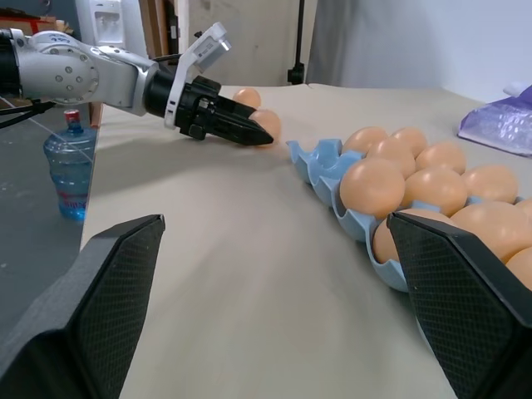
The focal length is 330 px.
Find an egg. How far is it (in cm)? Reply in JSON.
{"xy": [371, 184], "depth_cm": 21.1}
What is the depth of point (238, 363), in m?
0.147
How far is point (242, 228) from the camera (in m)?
0.240
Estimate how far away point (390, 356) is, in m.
0.156
